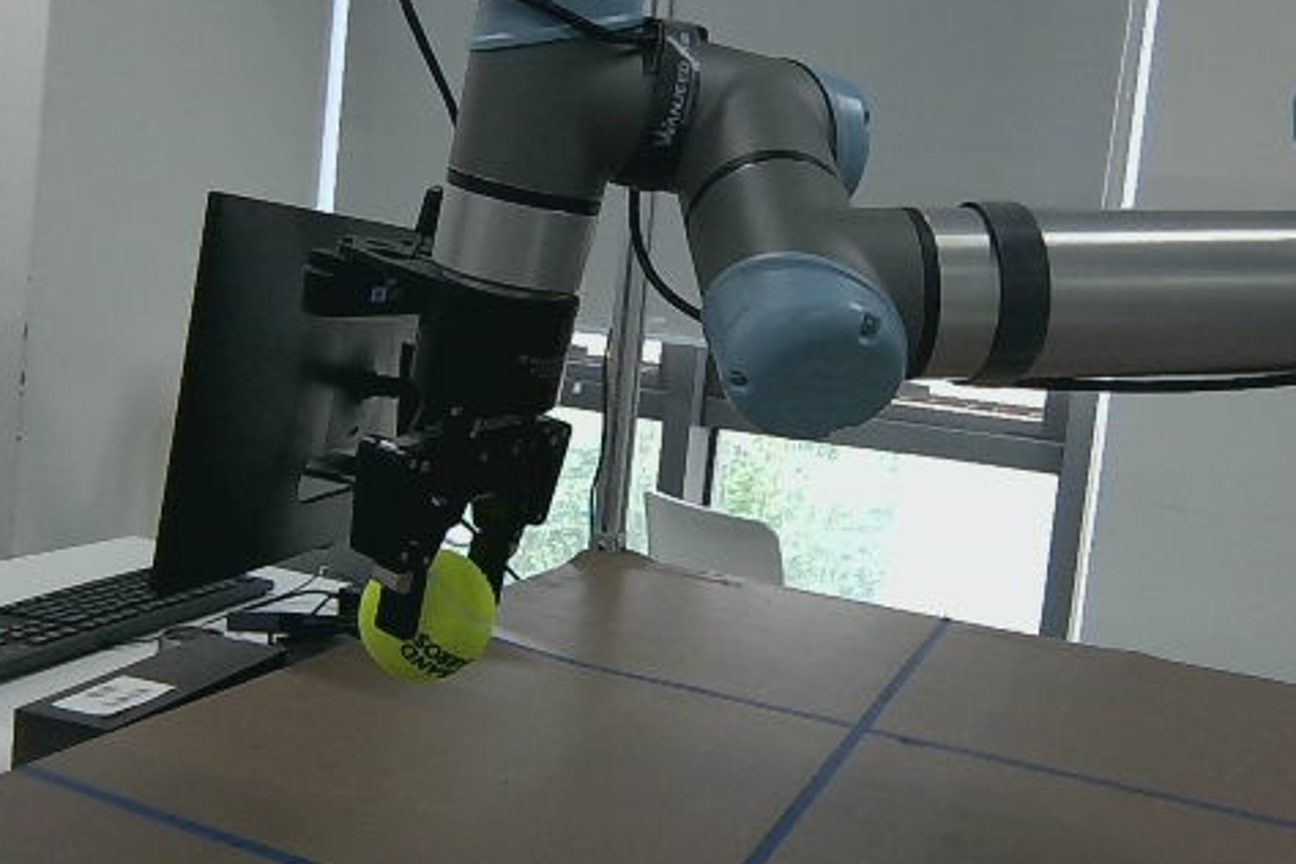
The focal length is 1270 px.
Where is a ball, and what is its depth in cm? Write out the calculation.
Pixel: (457, 611)
Edges: (366, 648), (491, 593)
Apparent span = √((491 − 366)² + (648 − 593)²) = 137 px
True span ≈ 6.6 cm
Depth = focal length × true span ÷ apparent span = 1270 × 6.6 ÷ 137 = 61.2 cm
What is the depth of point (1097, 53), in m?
2.374
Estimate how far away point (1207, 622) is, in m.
2.273
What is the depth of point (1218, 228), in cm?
53.1
